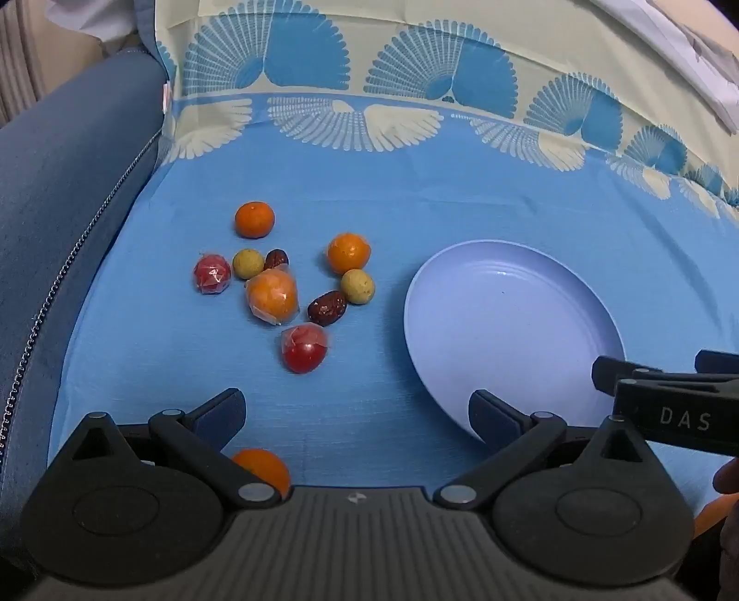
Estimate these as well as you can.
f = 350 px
Q: Give me the depth of the surface at <237, 72>. [inches]
A: 16.1
Q: Any idea how far the surface at <206, 204> is from the surface at <398, 54>, in inches?
A: 14.9
Q: I'd like the distance from the camera to the surface at <448, 490>. [inches]
A: 2.4
Q: nearer the camera? the surface at <398, 54> or the surface at <412, 274>
A: surface at <412, 274>
Q: Which is nearer in depth, the surface at <580, 53> or the surface at <206, 204>?
A: surface at <206, 204>
Q: Work out how far the surface at <242, 129> is from the camera's viewpoint. [inches]
A: 17.6
